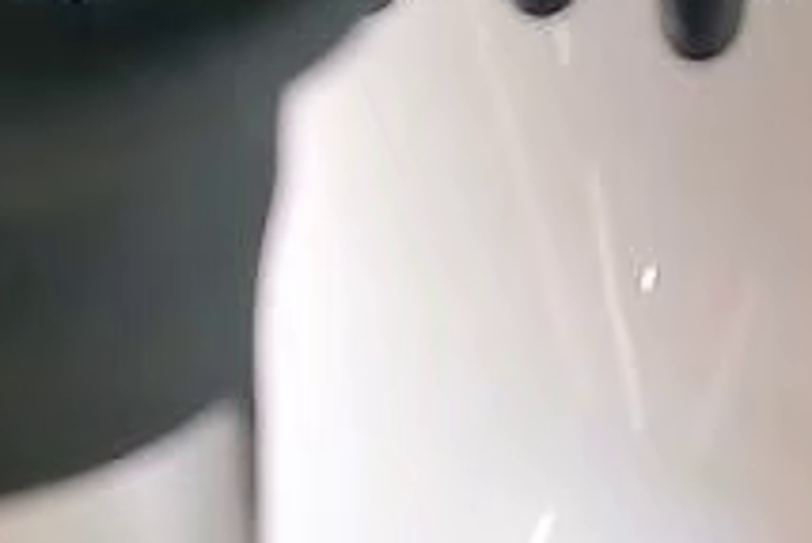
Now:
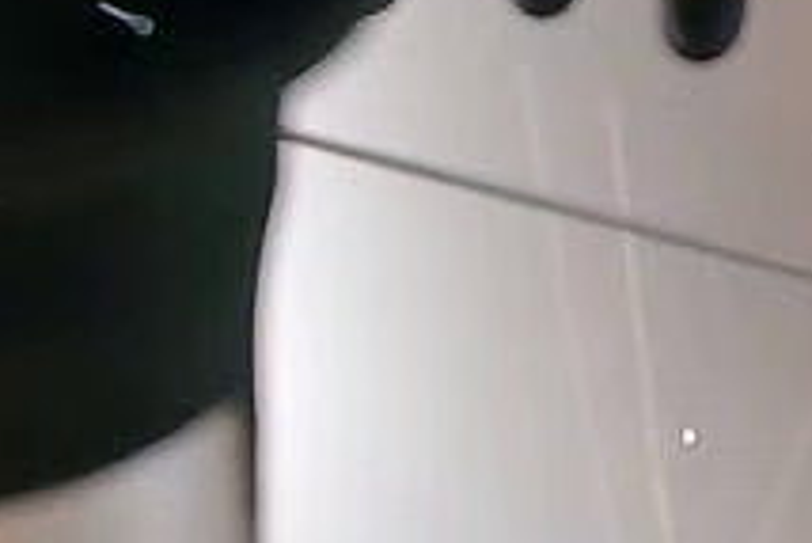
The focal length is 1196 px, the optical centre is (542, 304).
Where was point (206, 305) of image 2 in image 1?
on the gripper
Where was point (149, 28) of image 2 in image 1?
on the gripper
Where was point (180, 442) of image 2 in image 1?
on the gripper
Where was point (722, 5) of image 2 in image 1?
on the gripper
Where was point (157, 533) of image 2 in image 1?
on the gripper
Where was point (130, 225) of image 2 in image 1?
on the gripper
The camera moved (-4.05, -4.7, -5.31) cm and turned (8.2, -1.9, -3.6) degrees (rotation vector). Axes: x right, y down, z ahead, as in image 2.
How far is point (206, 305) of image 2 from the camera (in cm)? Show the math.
Same point in image 1: it moves with the camera, so can't triangulate
Depth by eye ≈ 7.1 cm
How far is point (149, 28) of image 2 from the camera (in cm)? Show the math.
Same point in image 1: it moves with the camera, so can't triangulate
Depth by eye ≈ 6.1 cm
